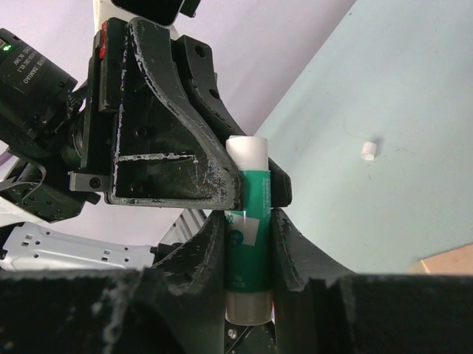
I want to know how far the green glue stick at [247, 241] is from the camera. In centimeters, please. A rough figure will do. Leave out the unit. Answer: 12
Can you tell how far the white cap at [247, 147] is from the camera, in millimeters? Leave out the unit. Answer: 125
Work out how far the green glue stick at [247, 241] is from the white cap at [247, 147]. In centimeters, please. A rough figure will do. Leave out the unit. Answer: 4
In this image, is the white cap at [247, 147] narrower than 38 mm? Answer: Yes
